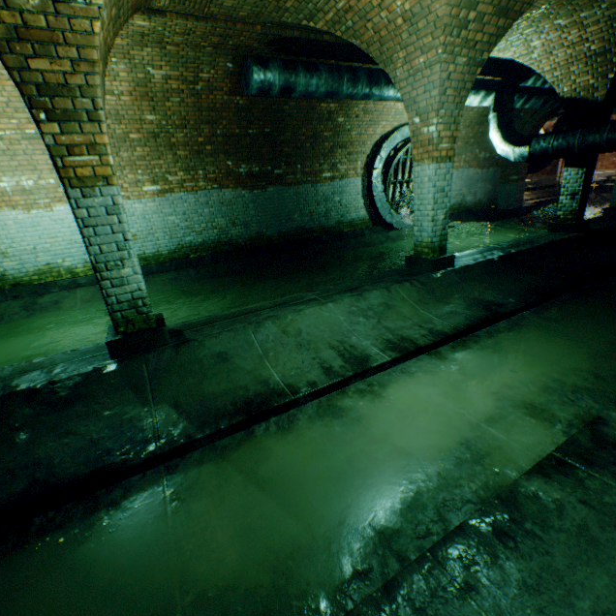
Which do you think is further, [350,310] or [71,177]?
[350,310]

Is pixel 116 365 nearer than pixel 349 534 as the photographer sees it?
No

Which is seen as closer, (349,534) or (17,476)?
(349,534)

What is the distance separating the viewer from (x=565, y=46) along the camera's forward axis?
6.42 metres

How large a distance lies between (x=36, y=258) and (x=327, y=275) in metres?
6.64

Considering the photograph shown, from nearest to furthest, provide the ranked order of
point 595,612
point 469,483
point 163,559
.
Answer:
point 595,612 → point 163,559 → point 469,483

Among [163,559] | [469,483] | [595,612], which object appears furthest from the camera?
[469,483]

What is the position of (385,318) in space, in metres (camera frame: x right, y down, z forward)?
(1.12, 0.15, 4.49)

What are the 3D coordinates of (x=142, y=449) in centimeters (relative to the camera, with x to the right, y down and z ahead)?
(-139, 120, 261)

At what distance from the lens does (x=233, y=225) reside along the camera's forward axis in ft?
28.5

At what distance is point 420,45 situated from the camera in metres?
4.36

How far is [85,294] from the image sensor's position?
710 cm

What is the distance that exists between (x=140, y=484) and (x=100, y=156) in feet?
9.85

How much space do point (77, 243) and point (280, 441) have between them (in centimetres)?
721

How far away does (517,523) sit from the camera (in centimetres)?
178

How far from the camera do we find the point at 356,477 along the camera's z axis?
231 cm

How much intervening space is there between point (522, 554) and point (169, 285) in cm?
780

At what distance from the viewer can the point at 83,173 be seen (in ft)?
9.80

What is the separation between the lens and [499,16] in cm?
425

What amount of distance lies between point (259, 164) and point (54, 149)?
20.6ft

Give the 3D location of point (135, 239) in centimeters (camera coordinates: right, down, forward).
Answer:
(-427, -169, 765)

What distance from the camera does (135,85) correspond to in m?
6.22

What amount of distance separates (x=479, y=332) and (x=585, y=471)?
7.94 ft
